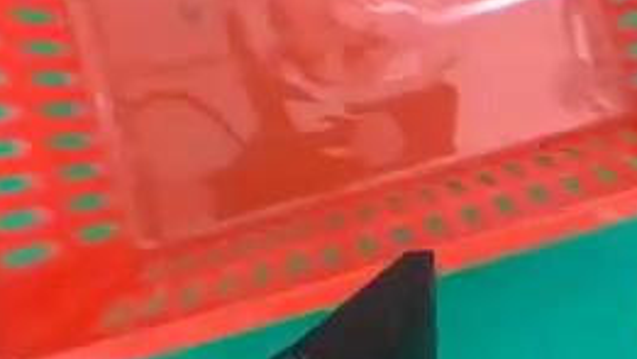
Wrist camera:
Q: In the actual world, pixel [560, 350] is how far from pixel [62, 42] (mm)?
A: 154 millimetres.
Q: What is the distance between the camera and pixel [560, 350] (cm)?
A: 21.0 centimetres.
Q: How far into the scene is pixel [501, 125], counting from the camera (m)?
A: 0.204 metres.
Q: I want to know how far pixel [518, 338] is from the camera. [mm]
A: 212 millimetres.
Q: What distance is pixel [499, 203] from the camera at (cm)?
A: 17.2 centimetres.
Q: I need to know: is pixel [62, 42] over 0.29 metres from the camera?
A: No.
